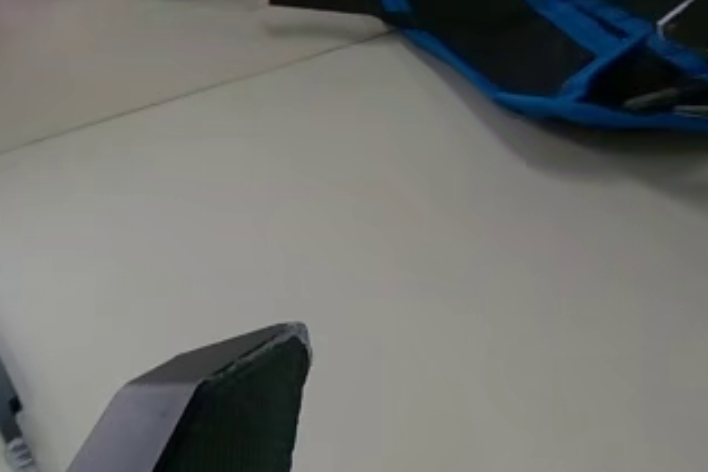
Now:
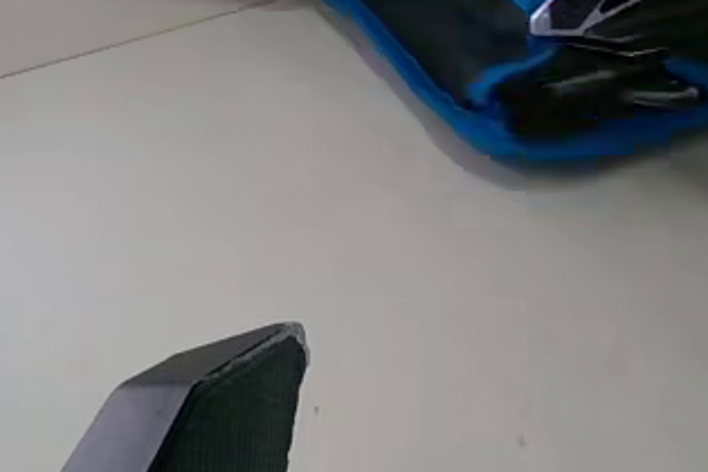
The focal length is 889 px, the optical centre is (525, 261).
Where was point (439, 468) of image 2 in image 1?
[526, 425]
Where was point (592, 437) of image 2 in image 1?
[656, 402]
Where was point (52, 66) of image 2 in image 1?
[180, 99]
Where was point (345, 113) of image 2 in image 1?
[433, 135]
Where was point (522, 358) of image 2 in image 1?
[595, 338]
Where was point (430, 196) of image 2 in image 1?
[510, 205]
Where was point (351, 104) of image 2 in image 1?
[438, 128]
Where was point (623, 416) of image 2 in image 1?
[684, 386]
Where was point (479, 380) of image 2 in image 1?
[558, 356]
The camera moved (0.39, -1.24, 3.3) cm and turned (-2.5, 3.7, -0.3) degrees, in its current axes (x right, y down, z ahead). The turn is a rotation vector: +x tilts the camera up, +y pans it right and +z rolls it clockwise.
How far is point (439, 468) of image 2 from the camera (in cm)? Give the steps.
In image 1: (526, 425)
Lens distortion: small
Without the rotation = (526, 425) rotated by (2.5, -3.7, 0.3) degrees = (468, 385)
Parallax in y = 385 − 468 = -83 px
Pixels from centre = 385 − 261 = 124 px
Depth = (focal length × move down − pixels from centre × move ahead) / parallax = (889 × (-1.24) − 124 × 3.3) / (-83) = (-1102.36 − 409.2) / (-83) = -1511.56 / (-83) = 18.2 cm
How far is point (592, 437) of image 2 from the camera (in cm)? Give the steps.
In image 1: (656, 402)
Lens distortion: small
Without the rotation = (656, 402) rotated by (2.5, -3.7, 0.3) degrees = (597, 362)
Parallax in y = 362 − 437 = -75 px
Pixels from centre = 362 − 261 = 101 px
Depth = (focal length × move down − pixels from centre × move ahead) / parallax = (889 × (-1.24) − 101 × 3.3) / (-75) = (-1102.36 − 333.3) / (-75) = -1435.66 / (-75) = 19.1 cm
